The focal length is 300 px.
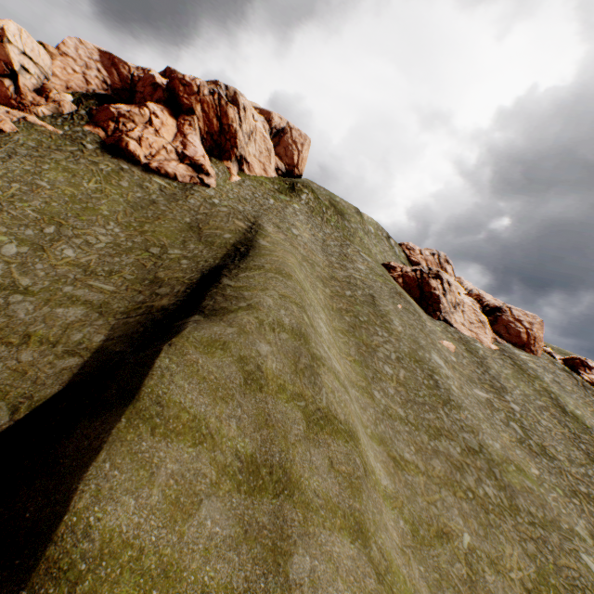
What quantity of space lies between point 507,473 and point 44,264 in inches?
1319

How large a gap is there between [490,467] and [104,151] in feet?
149

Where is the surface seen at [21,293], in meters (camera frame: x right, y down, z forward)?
(-15.82, -0.19, 17.08)

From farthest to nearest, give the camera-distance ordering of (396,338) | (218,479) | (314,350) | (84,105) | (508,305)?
(508,305) → (84,105) → (396,338) → (314,350) → (218,479)

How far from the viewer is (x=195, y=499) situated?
8438 mm

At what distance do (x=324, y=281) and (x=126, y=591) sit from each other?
2708 cm

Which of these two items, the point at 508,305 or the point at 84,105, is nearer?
the point at 84,105

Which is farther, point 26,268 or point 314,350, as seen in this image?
point 26,268

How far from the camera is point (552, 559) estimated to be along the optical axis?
16.1 metres

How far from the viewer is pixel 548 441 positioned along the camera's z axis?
1004 inches

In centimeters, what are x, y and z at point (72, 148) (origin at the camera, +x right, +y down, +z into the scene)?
(-2315, -1529, 3067)

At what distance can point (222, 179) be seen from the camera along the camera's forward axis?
41219mm

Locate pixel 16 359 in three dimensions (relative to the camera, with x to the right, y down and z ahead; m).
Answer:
(-12.92, 2.88, 13.67)

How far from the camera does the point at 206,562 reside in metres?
7.62

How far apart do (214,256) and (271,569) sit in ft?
67.0

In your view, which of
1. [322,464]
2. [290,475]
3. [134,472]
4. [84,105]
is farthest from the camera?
[84,105]

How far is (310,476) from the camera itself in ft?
35.2

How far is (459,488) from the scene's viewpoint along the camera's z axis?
17.3 m

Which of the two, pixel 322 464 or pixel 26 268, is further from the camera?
pixel 26 268

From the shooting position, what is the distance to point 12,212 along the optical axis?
21.5 metres

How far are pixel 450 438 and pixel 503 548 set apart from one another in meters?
5.93

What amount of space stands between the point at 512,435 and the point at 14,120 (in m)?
55.8

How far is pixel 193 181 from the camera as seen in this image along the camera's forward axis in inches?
1459
